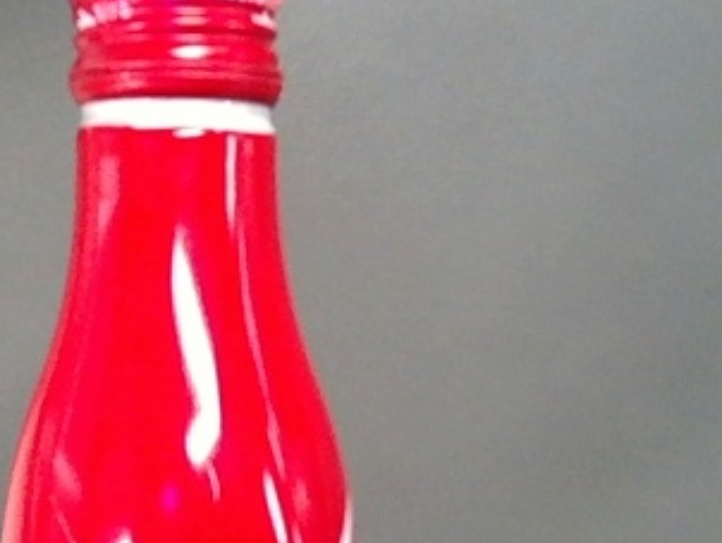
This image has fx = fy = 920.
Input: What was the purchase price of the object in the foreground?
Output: The purchase price cannot be determined from the photograph.
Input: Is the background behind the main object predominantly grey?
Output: Yes, the background is a largely plain grey surface.
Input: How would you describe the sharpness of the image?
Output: The image is somewhat soft and grainy, with little fine detail.
Input: Which is at less depth: the spot at (156, 300) or the spot at (496, 53)?
Output: The spot at (156, 300) is nearer the lens.
Input: Find the depth of the bottle at (185, 517). Give it in centimeters.
Output: The depth is 10.6 cm.
